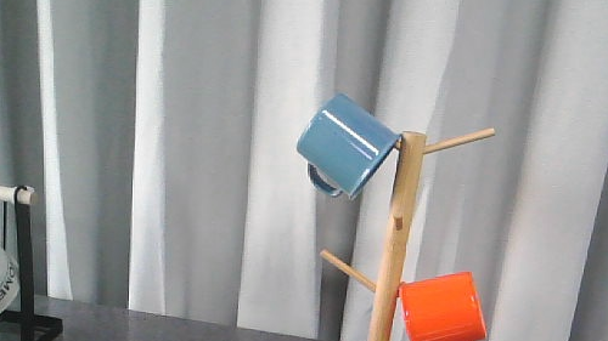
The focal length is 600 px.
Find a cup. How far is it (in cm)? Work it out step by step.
Position in the image: (344, 143)
Opposite edges: (309, 125), (373, 172)
Size in pixels = sqrt((373 - 309)**2 + (172 - 125)**2) = 79 px
True size ~ 6.9 cm
Distance from the camera = focal length * true size / size in pixels = 600 * 6.9 / 79 = 52.4 cm
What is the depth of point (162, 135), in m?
0.659
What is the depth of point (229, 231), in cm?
73.6
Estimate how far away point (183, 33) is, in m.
0.638
